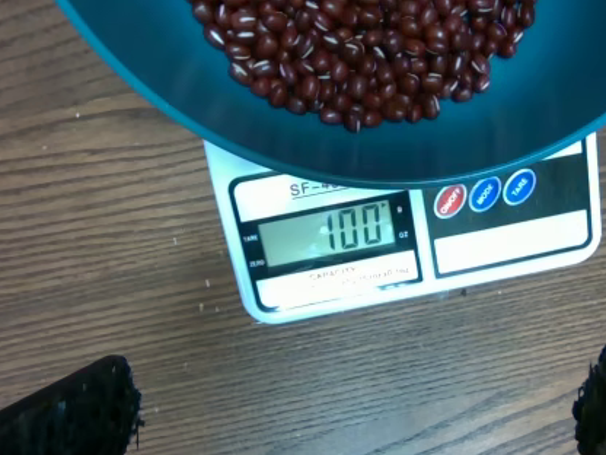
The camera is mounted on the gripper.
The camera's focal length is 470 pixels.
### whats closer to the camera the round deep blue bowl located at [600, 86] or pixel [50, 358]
the round deep blue bowl located at [600, 86]

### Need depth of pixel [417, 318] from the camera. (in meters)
0.209 m

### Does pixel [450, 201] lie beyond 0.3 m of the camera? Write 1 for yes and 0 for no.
0

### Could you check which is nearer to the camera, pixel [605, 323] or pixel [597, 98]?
pixel [597, 98]

